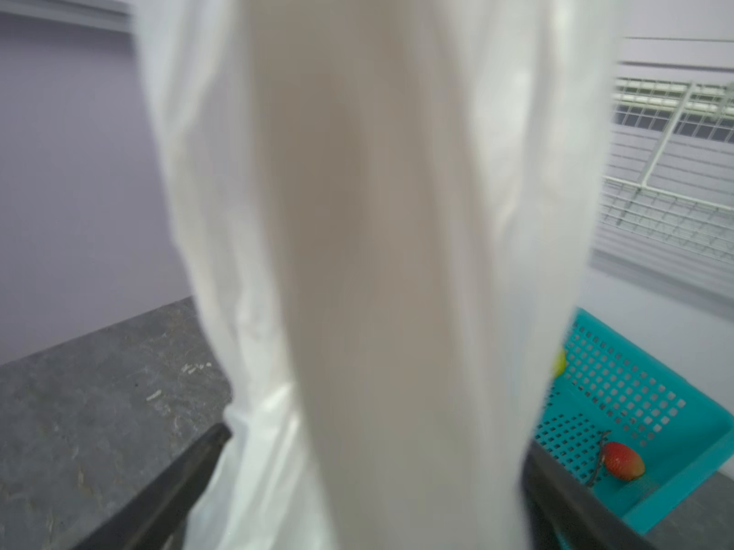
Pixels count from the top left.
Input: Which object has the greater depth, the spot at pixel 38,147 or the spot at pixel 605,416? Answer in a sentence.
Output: The spot at pixel 605,416 is deeper.
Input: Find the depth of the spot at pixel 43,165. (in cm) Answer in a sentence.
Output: It's 37.4 cm away.
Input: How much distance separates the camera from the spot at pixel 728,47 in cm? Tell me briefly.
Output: About 32.1 cm from the camera.
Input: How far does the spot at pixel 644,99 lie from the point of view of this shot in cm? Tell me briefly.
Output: Maybe 35.5 cm.
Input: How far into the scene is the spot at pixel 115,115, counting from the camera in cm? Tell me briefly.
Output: Looks like 40.3 cm.
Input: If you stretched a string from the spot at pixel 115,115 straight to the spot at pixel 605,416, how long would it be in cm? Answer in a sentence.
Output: It's about 77.3 cm.
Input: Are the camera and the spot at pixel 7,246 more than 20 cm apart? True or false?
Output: true
